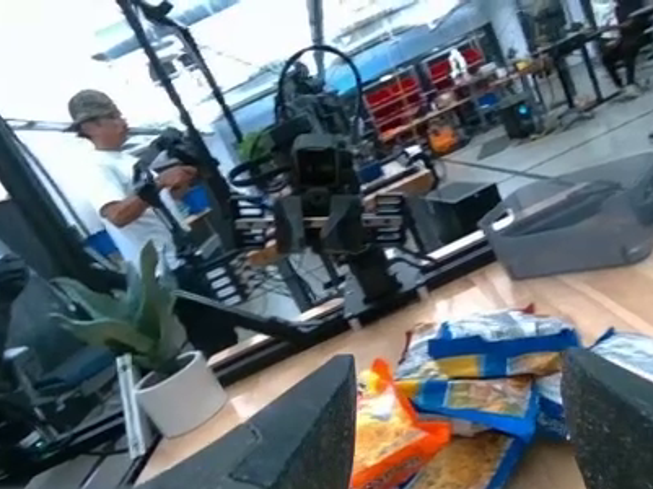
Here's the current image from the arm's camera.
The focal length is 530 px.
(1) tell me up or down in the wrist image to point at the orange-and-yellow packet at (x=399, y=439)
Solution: That's a move down.
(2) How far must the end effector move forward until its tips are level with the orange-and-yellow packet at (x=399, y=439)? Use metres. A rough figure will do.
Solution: Approx. 0.17 m.
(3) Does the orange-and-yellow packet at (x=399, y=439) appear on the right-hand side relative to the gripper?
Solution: no
